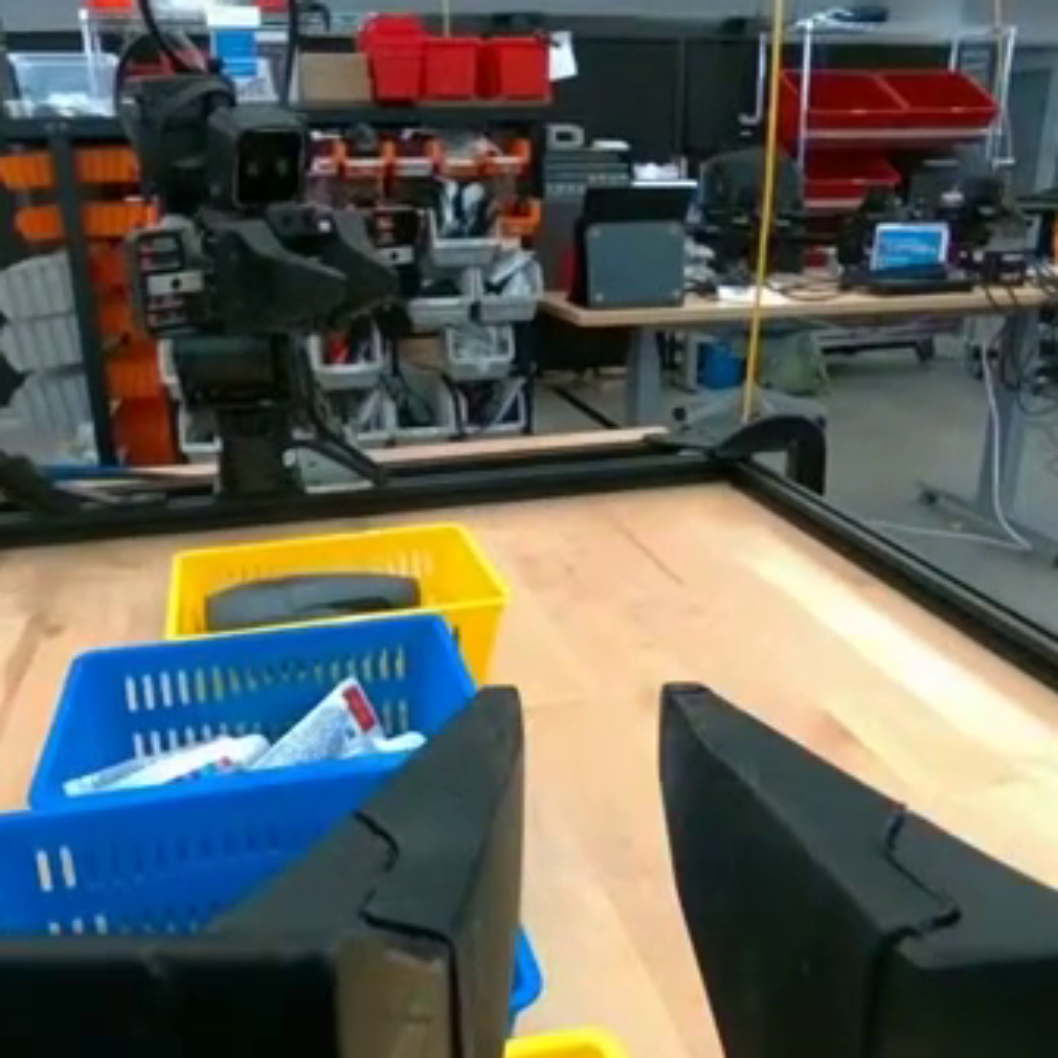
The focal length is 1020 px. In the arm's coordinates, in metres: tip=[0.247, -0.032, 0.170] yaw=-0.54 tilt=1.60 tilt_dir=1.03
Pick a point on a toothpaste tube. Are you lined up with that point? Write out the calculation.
Toothpaste tube: at (334, 733)
Spot straight below the gripper: below the image
Gap right in the image ≈ -0.079 m
Gap up in the image ≈ 0.270 m
Image right, in the arm's axes = (cos(yaw), sin(yaw)) = (cos(-0.54), sin(-0.54)) = (0.858, -0.514)
Image up, in the arm's axes = (-sin(yaw), cos(yaw)) = (0.514, 0.858)
Move = gap right * image right + gap up * image up = -0.079 * (0.858, -0.514) + 0.270 * (0.514, 0.858) = (0.071, 0.272) m
Target = tip + move = (0.247, -0.032) + (0.071, 0.272) = (0.318, 0.240) m
Distance to move = sqrt(0.071^2 + 0.272^2) = 0.281 m
Lined up (within 0.02 m)? 0.281 >= 0.02, so no
